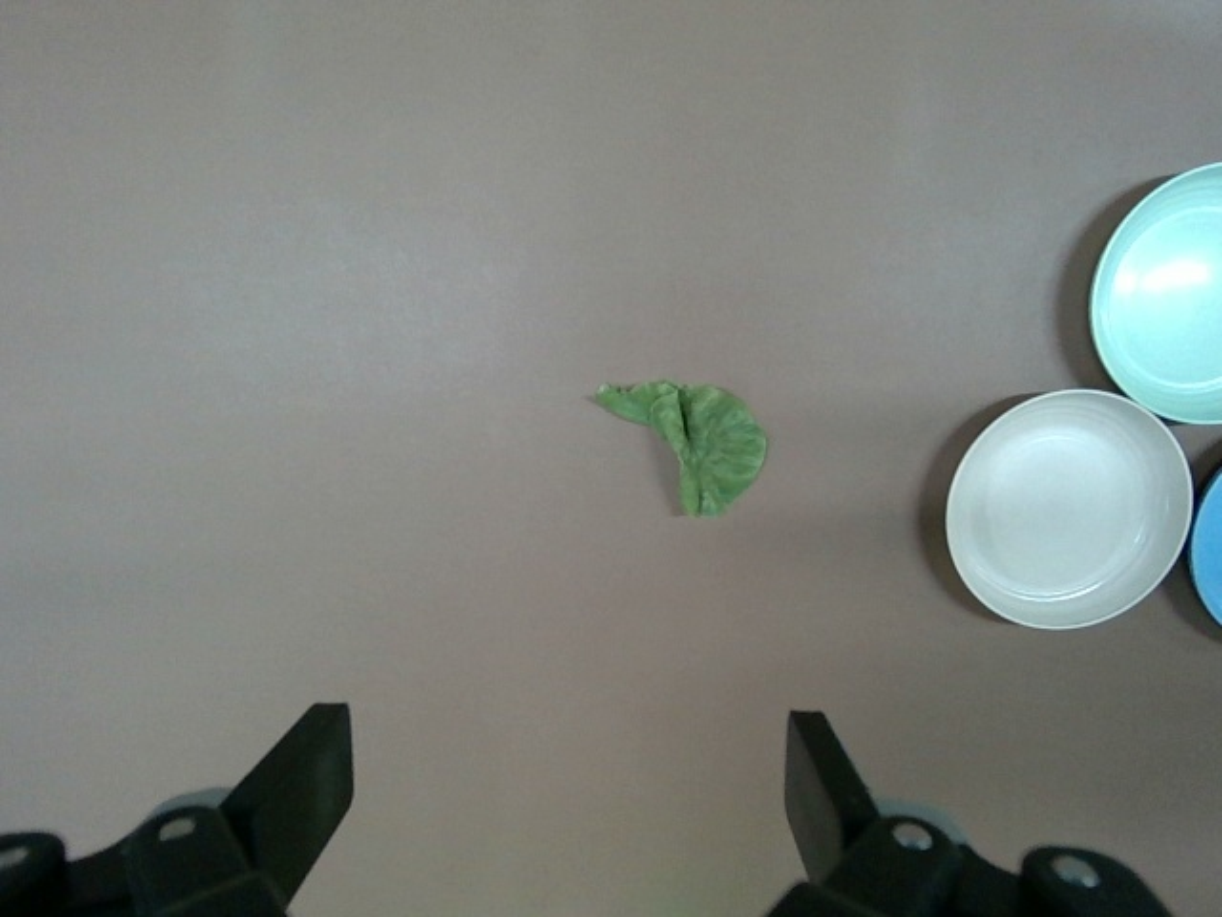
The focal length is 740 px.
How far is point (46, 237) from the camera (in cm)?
59.3
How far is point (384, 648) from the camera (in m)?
0.643
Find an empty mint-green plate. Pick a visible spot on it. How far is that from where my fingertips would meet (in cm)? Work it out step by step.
Where the fingertips would meet: at (570, 746), depth ≈ 16.4 cm
Empty mint-green plate: at (1169, 289), depth ≈ 58.0 cm
Forward = object depth - fingertip depth = 58.0 - 16.4 = 41.6 cm
Right of the fingertips ≈ 44.7 cm
Down from the fingertips ≈ -20.2 cm
Distance = √(forward² + right² + down²) = √(41.6² + 44.7² + (-20.2)²) = 64.3 cm
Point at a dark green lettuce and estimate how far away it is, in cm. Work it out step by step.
Location: (711, 440)
Edges: (654, 383), (741, 491)
Apparent size = √((741 - 654)² + (491 - 383)²) = 139 px
Physical size ≈ 11.6 cm
Distance from the camera = focal length · physical size / apparent size = 740 · 11.6 / 139 = 61.8 cm
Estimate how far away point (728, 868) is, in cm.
67.0
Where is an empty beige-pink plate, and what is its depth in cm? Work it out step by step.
Location: (1072, 507)
Edges: (1069, 390), (1069, 629)
Apparent size = 629 - 390 = 239 px
Physical size ≈ 19.7 cm
Distance from the camera = focal length · physical size / apparent size = 740 · 19.7 / 239 = 61.0 cm
